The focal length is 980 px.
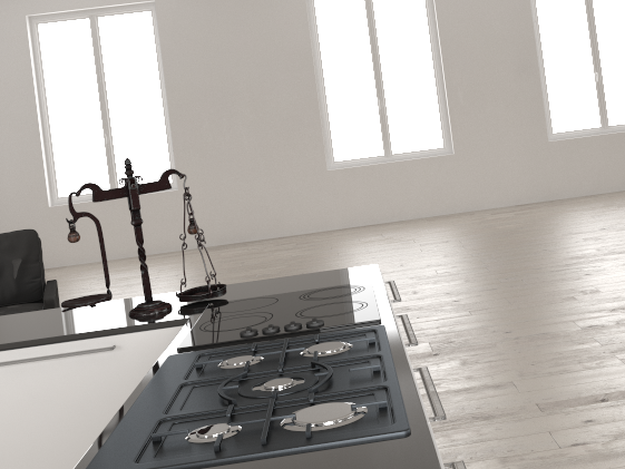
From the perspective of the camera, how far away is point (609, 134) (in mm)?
13533

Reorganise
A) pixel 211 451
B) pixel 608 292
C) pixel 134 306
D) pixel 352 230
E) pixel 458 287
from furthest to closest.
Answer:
pixel 352 230
pixel 458 287
pixel 608 292
pixel 134 306
pixel 211 451

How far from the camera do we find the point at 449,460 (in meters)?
4.07

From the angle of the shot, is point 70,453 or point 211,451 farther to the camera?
point 70,453

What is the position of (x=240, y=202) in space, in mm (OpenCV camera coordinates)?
(-988, -456, 13754)

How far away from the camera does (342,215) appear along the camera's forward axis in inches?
541

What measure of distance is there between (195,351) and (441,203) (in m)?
11.5

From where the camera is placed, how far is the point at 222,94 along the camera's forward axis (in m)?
13.6

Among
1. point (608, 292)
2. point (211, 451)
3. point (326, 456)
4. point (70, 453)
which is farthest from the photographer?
point (608, 292)

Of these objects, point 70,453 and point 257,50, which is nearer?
point 70,453

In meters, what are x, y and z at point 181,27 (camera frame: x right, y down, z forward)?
(-1.81, -2.85, 13.52)

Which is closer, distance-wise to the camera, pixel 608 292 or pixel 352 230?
pixel 608 292

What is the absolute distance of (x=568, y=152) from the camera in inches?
534

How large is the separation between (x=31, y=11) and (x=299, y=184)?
433 centimetres

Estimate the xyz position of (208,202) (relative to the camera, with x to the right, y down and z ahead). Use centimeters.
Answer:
(-141, -46, 1376)

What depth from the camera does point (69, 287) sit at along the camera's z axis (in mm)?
11426

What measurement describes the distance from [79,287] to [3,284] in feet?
14.6

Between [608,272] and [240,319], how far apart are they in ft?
17.8

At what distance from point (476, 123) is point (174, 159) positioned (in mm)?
4225

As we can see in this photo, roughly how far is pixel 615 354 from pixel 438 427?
1283mm

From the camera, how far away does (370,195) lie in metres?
13.7

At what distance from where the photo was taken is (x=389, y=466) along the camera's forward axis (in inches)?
57.8

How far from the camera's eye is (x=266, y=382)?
6.67 feet
